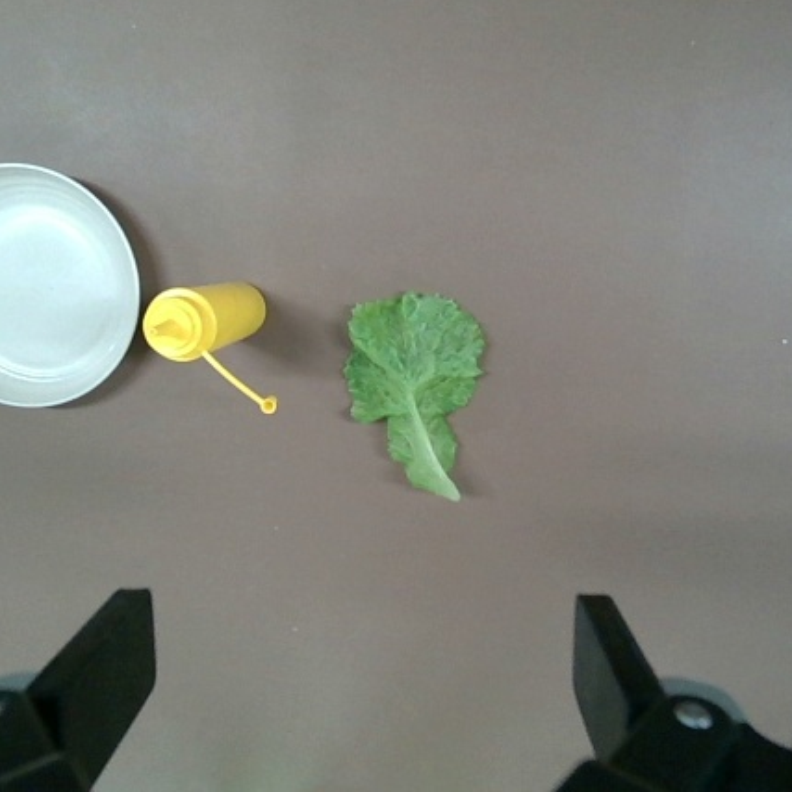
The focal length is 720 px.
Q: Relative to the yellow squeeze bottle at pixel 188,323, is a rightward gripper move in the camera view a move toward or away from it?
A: Away from
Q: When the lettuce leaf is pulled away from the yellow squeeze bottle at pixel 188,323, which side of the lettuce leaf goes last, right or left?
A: Left
